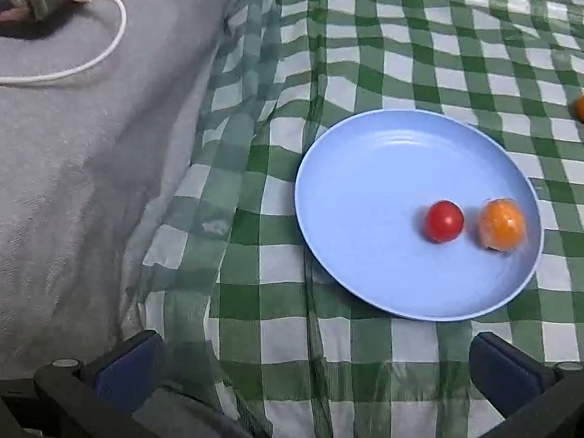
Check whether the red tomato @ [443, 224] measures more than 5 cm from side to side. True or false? False.
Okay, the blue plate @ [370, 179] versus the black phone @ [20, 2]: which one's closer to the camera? The black phone.
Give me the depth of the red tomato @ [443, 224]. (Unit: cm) 34 cm.
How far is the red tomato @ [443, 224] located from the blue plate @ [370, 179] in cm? 8 cm.
